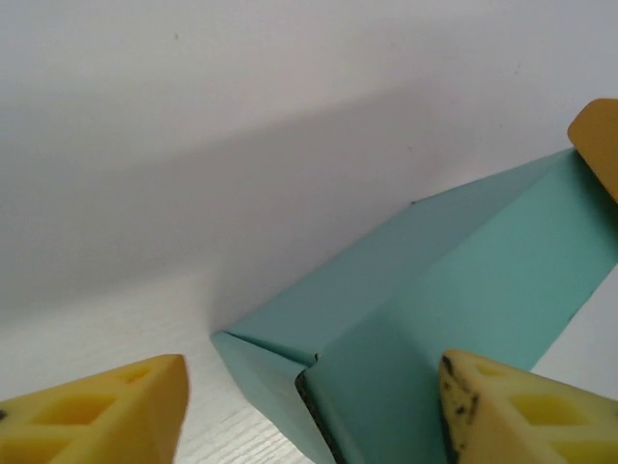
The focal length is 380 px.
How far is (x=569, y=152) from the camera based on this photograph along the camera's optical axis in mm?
150

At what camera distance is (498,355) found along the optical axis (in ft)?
0.354

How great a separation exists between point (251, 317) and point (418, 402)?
0.095m

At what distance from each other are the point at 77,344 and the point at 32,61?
0.119 metres

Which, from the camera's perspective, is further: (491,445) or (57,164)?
(57,164)

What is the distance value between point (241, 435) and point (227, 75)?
0.177 meters

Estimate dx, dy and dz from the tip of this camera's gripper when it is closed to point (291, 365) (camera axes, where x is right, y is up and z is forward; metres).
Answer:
(-0.006, 0.001, 0.002)

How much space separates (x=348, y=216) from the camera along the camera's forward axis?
0.710 ft

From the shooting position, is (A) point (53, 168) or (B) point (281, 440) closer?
(A) point (53, 168)

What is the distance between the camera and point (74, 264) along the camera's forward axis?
0.512 ft

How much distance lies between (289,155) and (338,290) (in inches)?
3.69

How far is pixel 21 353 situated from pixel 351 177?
17.4 centimetres

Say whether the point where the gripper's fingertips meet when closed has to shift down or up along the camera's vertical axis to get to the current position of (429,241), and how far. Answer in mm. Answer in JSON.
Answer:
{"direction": "up", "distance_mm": 31}

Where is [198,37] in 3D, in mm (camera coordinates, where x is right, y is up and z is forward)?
(-54, 98, 189)

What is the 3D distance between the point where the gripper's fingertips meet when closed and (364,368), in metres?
0.012

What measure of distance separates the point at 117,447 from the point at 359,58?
230 mm

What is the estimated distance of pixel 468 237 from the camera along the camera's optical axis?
11.5 cm

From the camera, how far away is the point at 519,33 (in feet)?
1.009

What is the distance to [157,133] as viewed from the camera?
0.576 ft

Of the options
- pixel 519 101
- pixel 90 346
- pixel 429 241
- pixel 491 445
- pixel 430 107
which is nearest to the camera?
pixel 491 445

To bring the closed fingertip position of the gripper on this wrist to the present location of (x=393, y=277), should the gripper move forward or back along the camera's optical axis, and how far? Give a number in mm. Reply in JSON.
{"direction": "forward", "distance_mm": 24}

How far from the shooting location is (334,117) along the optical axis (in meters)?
0.219

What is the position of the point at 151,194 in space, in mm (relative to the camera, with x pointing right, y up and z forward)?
(-70, 17, 172)

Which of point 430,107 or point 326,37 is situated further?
point 430,107

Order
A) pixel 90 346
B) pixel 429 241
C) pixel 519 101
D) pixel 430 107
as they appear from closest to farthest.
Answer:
pixel 429 241 → pixel 90 346 → pixel 430 107 → pixel 519 101

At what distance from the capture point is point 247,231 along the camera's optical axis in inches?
7.47

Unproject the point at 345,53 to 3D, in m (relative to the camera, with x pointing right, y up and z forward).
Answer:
(0.024, 0.108, 0.228)
